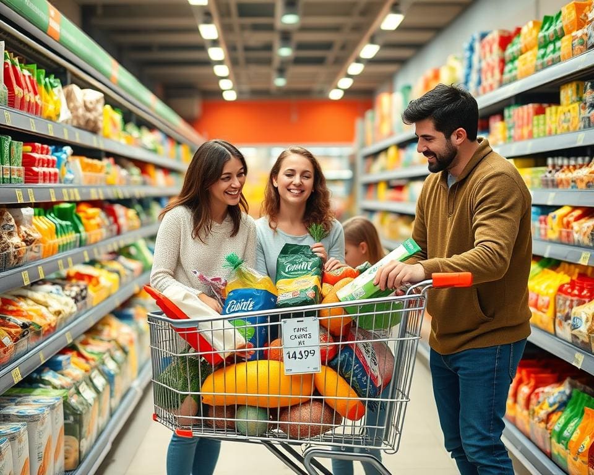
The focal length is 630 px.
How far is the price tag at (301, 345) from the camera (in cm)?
175.0
